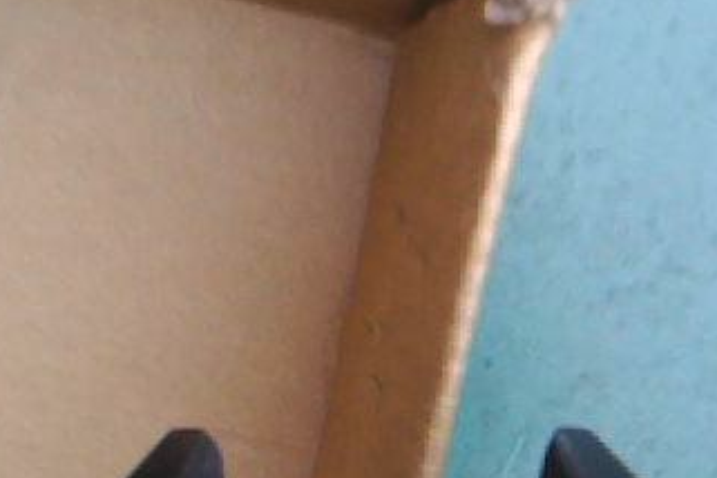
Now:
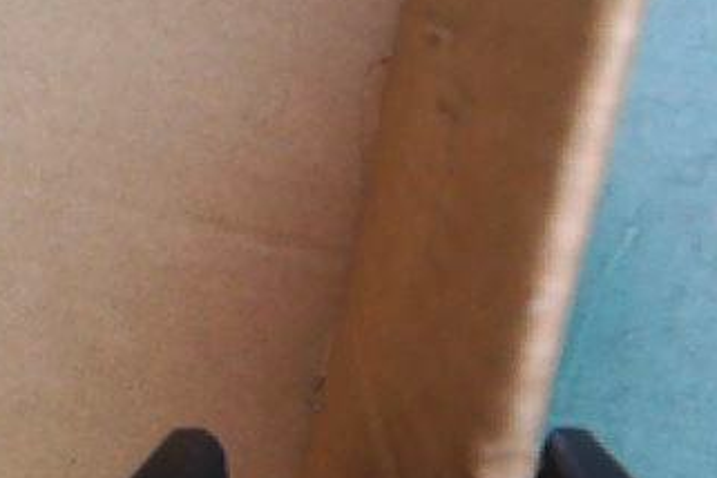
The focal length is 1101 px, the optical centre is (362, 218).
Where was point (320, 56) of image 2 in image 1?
[293, 309]
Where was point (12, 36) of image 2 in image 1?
[68, 294]
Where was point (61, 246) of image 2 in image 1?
[96, 449]
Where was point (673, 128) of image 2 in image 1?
[549, 364]
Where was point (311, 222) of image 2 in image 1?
[285, 431]
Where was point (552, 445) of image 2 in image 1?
on the gripper
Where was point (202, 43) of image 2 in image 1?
[207, 299]
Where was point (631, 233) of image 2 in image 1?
[521, 441]
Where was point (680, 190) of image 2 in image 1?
[555, 410]
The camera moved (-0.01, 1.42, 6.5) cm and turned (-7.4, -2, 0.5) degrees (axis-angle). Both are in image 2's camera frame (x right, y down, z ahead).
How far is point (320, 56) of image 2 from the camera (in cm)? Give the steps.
Match in image 1: (293, 309)
Lens distortion: small
With the camera's turn undone = (293, 309) rotated by (7.4, 2, -0.5) degrees = (332, 167)
Disparity in y = 167 − 56 = 111 px
Pixels from centre = 167 − 218 = -51 px
Depth = (focal length × move down − pixels from centre × move ahead) / disparity = (1101 × 1.42 − (-51) × 6.5) / 111 = (1563.42 − (-331.5)) / 111 = 1894.92 / 111 = 17.1 cm
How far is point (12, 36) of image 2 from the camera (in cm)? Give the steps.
Match in image 1: (68, 294)
Lens distortion: small
With the camera's turn undone = (68, 294) rotated by (7.4, 2, -0.5) degrees = (109, 154)
Disparity in y = 154 − 36 = 118 px
Pixels from centre = 154 − 218 = -64 px
Depth = (focal length × move down − pixels from centre × move ahead) / disparity = (1101 × 1.42 − (-64) × 6.5) / 118 = (1563.42 − (-416)) / 118 = 1979.42 / 118 = 16.8 cm
